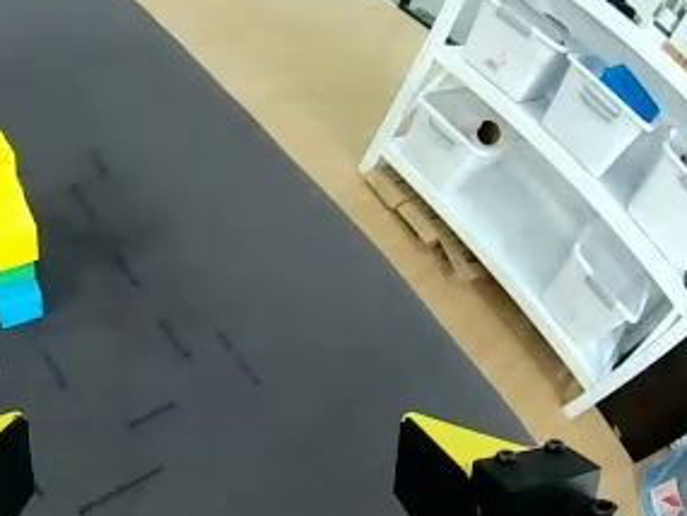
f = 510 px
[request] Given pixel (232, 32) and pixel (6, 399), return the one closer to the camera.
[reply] Pixel (6, 399)
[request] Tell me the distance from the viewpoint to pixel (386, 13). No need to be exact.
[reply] 3.1 m
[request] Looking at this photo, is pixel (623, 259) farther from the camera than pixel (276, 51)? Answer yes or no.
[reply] No
